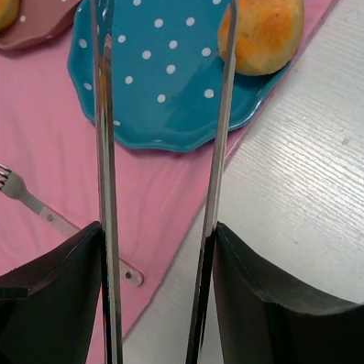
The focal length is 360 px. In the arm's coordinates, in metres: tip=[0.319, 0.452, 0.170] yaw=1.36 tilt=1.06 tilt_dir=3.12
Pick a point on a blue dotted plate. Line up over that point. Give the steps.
Blue dotted plate: pixel (155, 103)
Going straight down, the gripper lands at: (223, 238)
Offset right in the image ≈ -0.055 m
Offset up in the image ≈ 0.115 m
Image right, in the arm's axes = (cos(yaw), sin(yaw)) = (cos(1.36), sin(1.36)) = (0.209, 0.978)
Image up, in the arm's axes = (-sin(yaw), cos(yaw)) = (-0.978, 0.209)
Move = offset right × image right + offset up × image up = -0.055 × (0.209, 0.978) + 0.115 × (-0.978, 0.209) = (-0.124, -0.030) m
Goal = tip + move = (0.319, 0.452) + (-0.124, -0.030) = (0.195, 0.422) m
Distance to move = √((-0.124)² + (-0.030)²) = 0.128 m
Lined up already (within 0.02 m)? 0.128 ≥ 0.02, so no
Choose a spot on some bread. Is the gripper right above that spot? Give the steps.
Bread: pixel (263, 23)
Going straight down, the gripper lands at: (223, 238)
Offset right in the image ≈ 0.040 m
Offset up in the image ≈ 0.144 m
Image right, in the arm's axes = (cos(yaw), sin(yaw)) = (cos(1.36), sin(1.36)) = (0.209, 0.978)
Image up, in the arm's axes = (-sin(yaw), cos(yaw)) = (-0.978, 0.209)
Move = offset right × image right + offset up × image up = 0.040 × (0.209, 0.978) + 0.144 × (-0.978, 0.209) = (-0.132, 0.069) m
Goal = tip + move = (0.319, 0.452) + (-0.132, 0.069) = (0.187, 0.521) m
Distance to move = √((-0.132)² + 0.069²) = 0.149 m
Lined up (within 0.02 m)? 0.149 ≥ 0.02, so no
